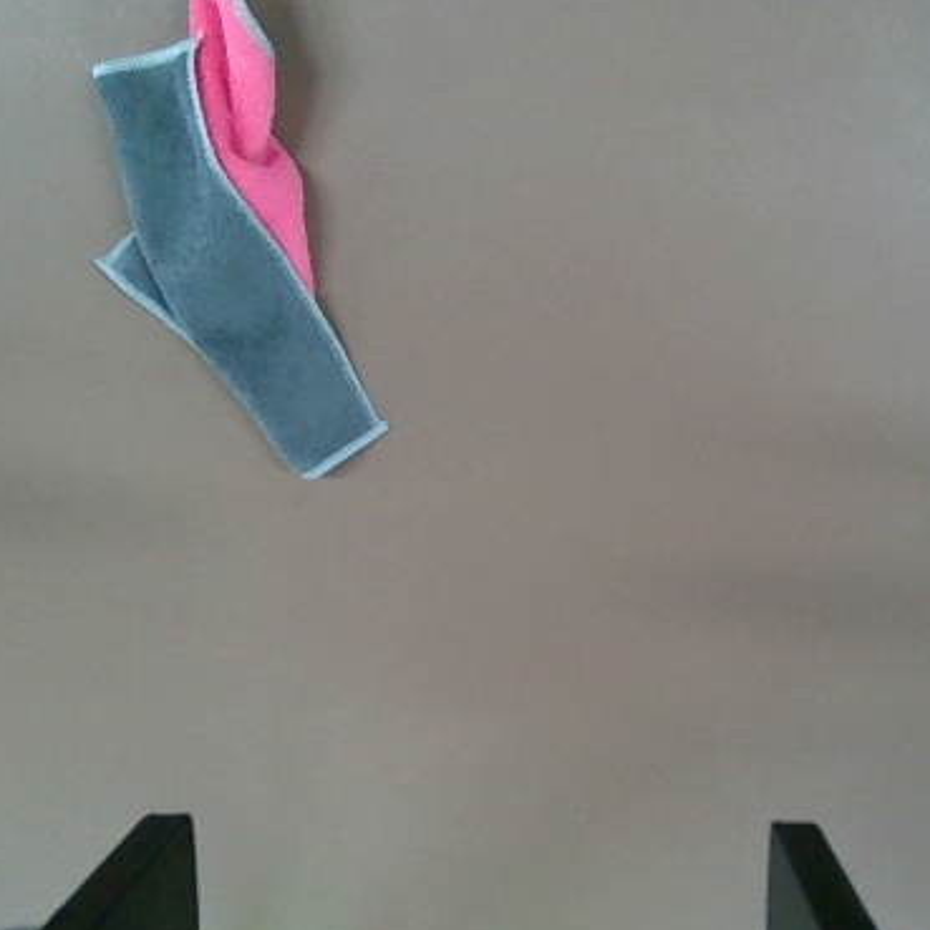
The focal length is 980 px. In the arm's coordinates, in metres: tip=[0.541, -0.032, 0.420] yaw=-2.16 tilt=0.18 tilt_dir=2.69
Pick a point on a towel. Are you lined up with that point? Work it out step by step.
Towel: at (235, 281)
Spot straight below the gripper: (511, 379)
Offset right in the picture ≈ -0.150 m
Offset up in the picture ≈ 0.059 m
Picture right, in the arm's axes = (cos(yaw), sin(yaw)) = (cos(-2.16), sin(-2.16)) = (-0.556, -0.831)
Picture up, in the arm's axes = (-sin(yaw), cos(yaw)) = (0.831, -0.556)
Move = offset right × picture right + offset up × picture up = -0.150 × (-0.556, -0.831) + 0.059 × (0.831, -0.556) = (0.132, 0.092) m
Goal = tip + move = (0.541, -0.032) + (0.132, 0.092) = (0.673, 0.060) m
Length of the move = √(0.132² + 0.092²) = 0.161 m
Lined up (within 0.02 m)? 0.161 ≥ 0.02, so no
